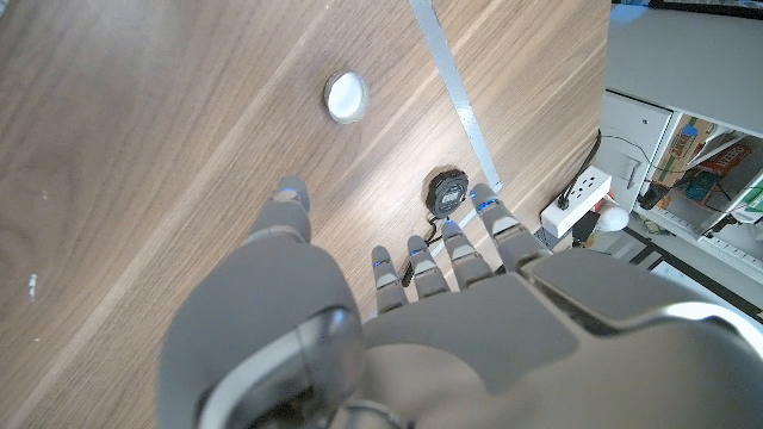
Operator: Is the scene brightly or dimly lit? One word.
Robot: Brightly
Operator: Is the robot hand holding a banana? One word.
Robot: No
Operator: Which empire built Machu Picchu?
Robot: Machu Picchu was built by the Inca Empire.
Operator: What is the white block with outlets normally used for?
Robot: Powering electrical devices
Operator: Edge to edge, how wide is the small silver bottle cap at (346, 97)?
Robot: Around 1.6 inches
